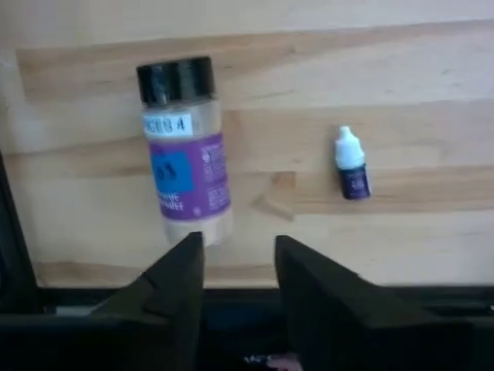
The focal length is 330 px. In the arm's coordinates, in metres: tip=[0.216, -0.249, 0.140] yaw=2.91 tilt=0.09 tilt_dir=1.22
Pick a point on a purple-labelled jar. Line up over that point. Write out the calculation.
Purple-labelled jar: pixel (181, 153)
Spot straight below the gripper: (226, 135)
Error right in the image ≈ -0.027 m
Error up in the image ≈ 0.003 m
Image right, in the arm's axes = (cos(yaw), sin(yaw)) = (cos(2.91), sin(2.91)) = (-0.973, 0.230)
Image up, in the arm's axes = (-sin(yaw), cos(yaw)) = (-0.230, -0.973)
Move = error right × image right + error up × image up = -0.027 × (-0.973, 0.230) + 0.003 × (-0.230, -0.973) = (0.026, -0.009) m
New position = tip + move = (0.216, -0.249) + (0.026, -0.009) = (0.242, -0.258) m
Length of the move = √(0.026² + (-0.009)²) = 0.028 m
Lined up to begin with (within 0.02 m)? 0.028 ≥ 0.02, so no
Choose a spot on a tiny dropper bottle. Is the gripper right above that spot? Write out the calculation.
Tiny dropper bottle: pixel (350, 164)
Spot straight below the gripper: (226, 135)
Error right in the image ≈ 0.079 m
Error up in the image ≈ -0.012 m
Image right, in the arm's axes = (cos(yaw), sin(yaw)) = (cos(2.91), sin(2.91)) = (-0.973, 0.230)
Image up, in the arm's axes = (-sin(yaw), cos(yaw)) = (-0.230, -0.973)
Move = error right × image right + error up × image up = 0.079 × (-0.973, 0.230) + (-0.012) × (-0.230, -0.973) = (-0.074, 0.030) m
New position = tip + move = (0.216, -0.249) + (-0.074, 0.030) = (0.142, -0.219) m
Length of the move = √((-0.074)² + 0.030²) = 0.080 m
Lined up (within 0.02 m)? 0.080 ≥ 0.02, so no
